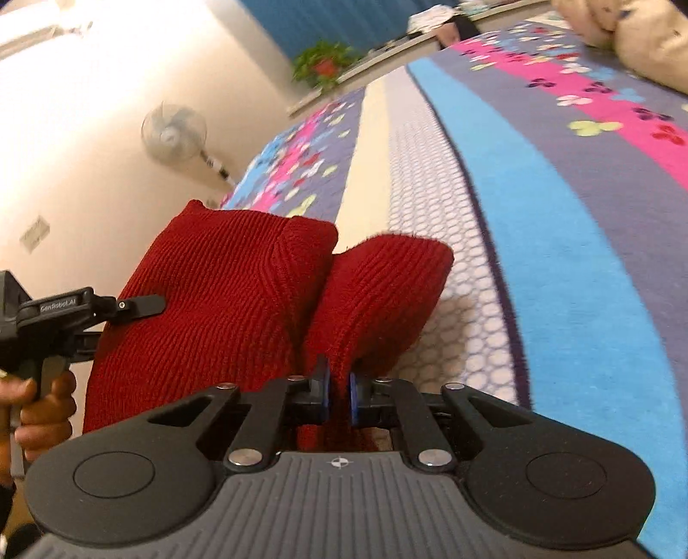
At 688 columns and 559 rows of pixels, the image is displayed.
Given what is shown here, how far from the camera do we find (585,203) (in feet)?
0.747

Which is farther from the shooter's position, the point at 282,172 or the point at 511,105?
the point at 282,172

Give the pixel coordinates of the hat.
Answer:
(241, 301)

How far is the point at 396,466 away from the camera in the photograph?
0.055 metres

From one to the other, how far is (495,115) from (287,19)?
2.319 meters

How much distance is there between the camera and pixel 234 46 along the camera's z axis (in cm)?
148.6

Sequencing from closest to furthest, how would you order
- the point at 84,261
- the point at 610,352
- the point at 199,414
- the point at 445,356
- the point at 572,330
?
the point at 199,414, the point at 610,352, the point at 572,330, the point at 445,356, the point at 84,261

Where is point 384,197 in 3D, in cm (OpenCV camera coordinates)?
(6.3, -12.9, 44.4)

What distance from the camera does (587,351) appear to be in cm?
15.9

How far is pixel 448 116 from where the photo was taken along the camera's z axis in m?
0.526

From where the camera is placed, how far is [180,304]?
0.203 metres

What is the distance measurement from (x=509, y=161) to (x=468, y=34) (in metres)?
1.633

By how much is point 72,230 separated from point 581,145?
6.202 ft

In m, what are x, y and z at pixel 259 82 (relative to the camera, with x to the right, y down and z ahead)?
(-0.504, -1.279, 1.666)

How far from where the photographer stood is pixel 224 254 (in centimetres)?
21.4

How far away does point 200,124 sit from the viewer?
1.650 m

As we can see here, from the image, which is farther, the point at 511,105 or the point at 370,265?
the point at 511,105

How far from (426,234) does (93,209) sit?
69.76 inches
